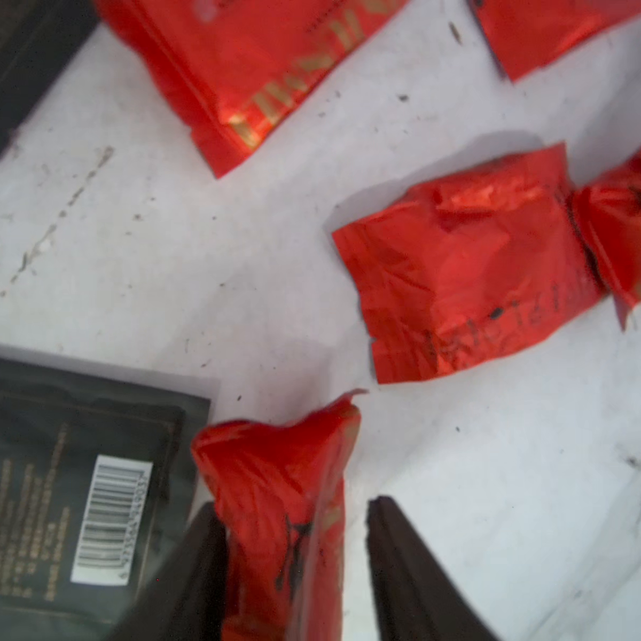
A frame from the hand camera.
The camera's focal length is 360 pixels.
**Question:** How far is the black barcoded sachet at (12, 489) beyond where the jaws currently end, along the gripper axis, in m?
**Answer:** Close to 0.010 m.

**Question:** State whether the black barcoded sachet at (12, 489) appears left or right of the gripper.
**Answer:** Left, judging by the image.

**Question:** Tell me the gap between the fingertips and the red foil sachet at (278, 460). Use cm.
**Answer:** I'd put it at 2.5 cm.

